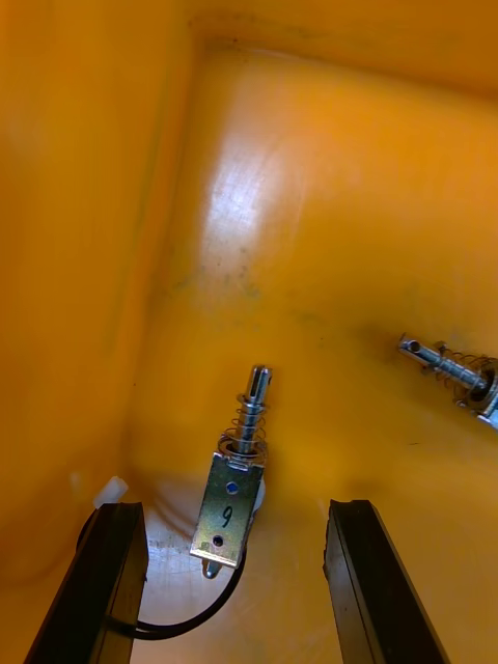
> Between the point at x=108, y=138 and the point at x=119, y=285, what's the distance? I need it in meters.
0.033
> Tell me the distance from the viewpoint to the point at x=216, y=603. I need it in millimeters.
125
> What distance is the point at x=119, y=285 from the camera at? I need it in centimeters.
9.9
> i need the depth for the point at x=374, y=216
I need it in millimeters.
107
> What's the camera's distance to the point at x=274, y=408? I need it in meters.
0.116
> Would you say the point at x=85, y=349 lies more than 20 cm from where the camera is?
Nope
